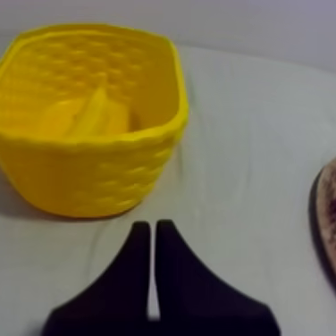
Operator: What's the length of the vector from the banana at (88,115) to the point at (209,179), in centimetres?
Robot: Just about 17.8 centimeters.
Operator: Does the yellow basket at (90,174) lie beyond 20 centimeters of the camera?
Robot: yes
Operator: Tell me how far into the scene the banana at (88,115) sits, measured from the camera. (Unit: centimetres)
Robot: 44.4 centimeters, roughly.
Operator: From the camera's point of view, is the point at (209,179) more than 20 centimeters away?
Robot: yes
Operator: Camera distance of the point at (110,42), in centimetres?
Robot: It's 42.4 centimeters away.
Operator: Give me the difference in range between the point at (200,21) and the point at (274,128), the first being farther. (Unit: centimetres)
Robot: 12.4 centimeters more distance.
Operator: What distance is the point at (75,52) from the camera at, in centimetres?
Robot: I'd estimate 42.4 centimeters.
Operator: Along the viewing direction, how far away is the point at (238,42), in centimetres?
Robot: Close to 66.1 centimeters.
